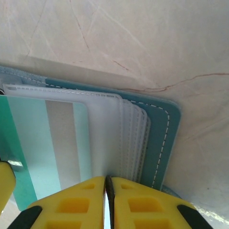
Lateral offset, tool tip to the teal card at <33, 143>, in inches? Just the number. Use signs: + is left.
+1.5
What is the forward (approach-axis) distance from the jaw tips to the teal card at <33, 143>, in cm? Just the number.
0.9
